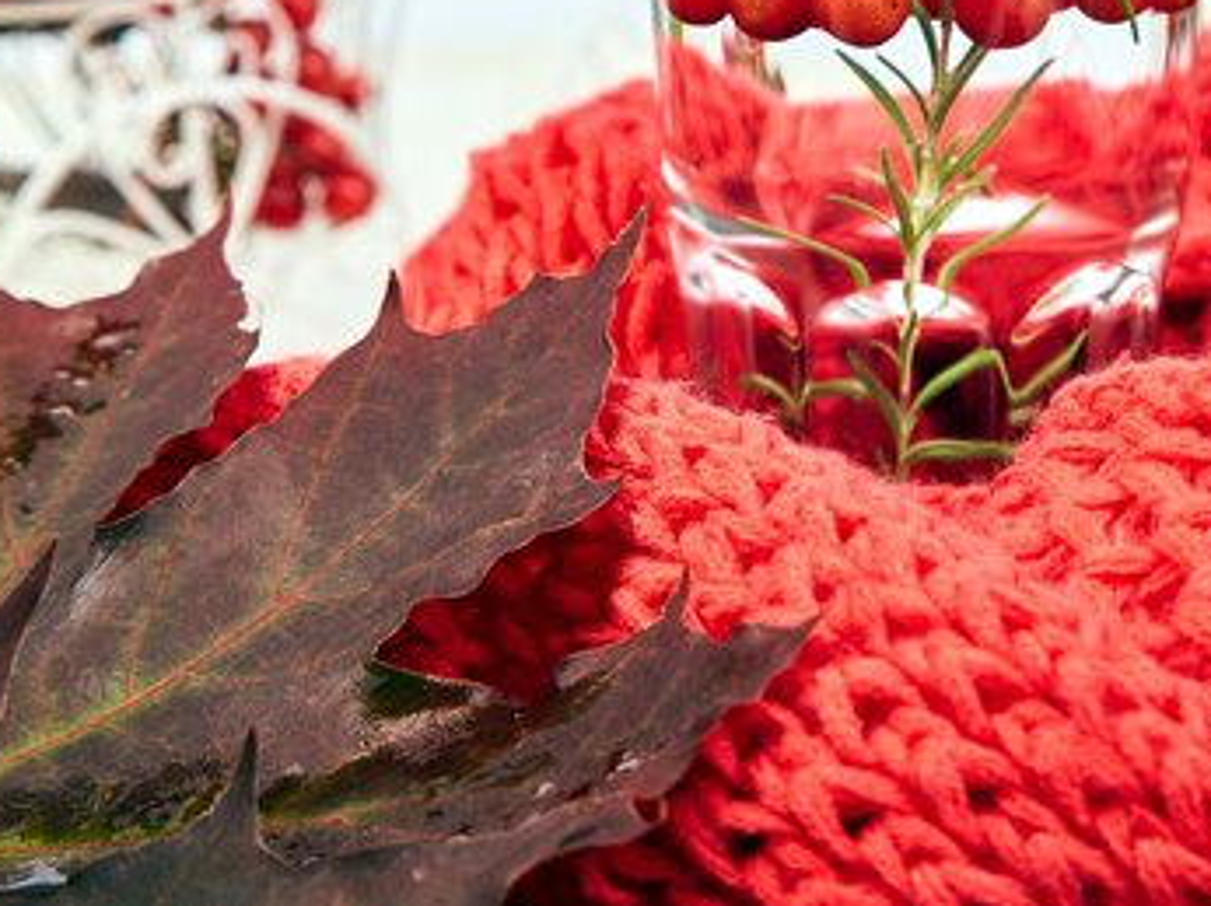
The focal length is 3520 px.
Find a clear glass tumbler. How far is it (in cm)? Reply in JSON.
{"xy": [925, 64], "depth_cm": 42.4}
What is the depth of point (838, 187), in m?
0.439
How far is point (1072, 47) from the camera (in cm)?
42.8
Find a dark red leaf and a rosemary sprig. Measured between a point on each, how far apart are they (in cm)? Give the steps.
Dark red leaf: pixel (530, 757), depth ~ 38.0 cm
Rosemary sprig: pixel (939, 197), depth ~ 43.0 cm
Gap across the image ~ 7.6 cm
Depth gap = 43.0 - 38.0 = 5.0 cm
Straight-line distance = sqrt(gap across the image**2 + depth gap**2) = sqrt(7.6**2 + 5.0**2) = 9.1 cm
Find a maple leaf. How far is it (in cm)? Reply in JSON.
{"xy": [302, 557], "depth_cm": 39.7}
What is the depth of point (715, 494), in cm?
41.2
